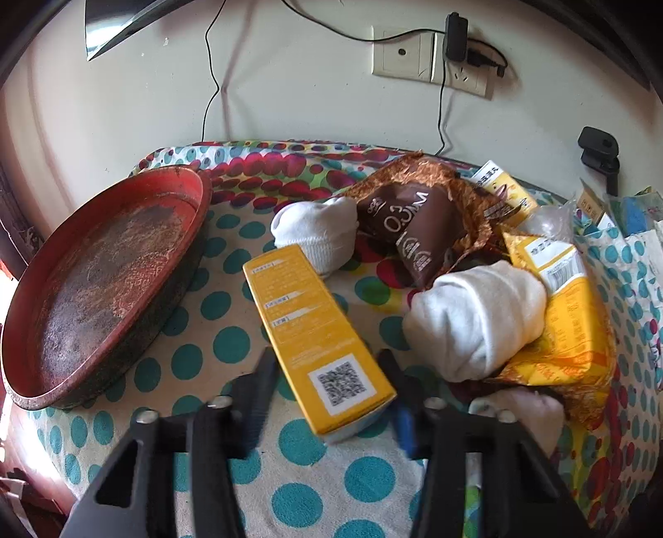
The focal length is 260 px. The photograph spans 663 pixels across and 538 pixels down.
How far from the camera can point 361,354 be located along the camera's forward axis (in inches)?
3.35

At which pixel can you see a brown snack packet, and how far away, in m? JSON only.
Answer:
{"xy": [414, 231], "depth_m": 0.150}

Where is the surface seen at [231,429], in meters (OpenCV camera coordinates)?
(-0.030, 0.046, 0.067)

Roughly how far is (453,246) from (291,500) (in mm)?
170

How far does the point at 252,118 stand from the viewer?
355 millimetres

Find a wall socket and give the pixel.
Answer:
[414, 54]

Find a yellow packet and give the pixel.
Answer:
[571, 331]

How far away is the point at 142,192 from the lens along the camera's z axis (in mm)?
273

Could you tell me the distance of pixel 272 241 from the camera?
202 mm

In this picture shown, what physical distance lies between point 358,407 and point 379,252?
0.135 meters

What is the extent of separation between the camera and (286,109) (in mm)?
335

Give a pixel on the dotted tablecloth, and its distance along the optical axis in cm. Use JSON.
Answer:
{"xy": [298, 451], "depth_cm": 10.5}

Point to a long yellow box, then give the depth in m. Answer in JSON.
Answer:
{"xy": [306, 314], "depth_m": 0.096}

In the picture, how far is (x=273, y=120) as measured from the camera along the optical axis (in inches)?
13.94

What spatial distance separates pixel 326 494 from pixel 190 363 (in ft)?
0.350

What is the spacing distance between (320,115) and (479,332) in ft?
1.254

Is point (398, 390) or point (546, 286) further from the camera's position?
point (546, 286)

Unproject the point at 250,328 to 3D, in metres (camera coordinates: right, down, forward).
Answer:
(-0.048, 0.027, 0.151)

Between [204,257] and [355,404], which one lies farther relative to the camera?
[204,257]

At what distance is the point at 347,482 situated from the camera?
94 millimetres

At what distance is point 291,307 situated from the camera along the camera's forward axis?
0.099 metres

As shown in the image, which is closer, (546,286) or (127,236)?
(546,286)
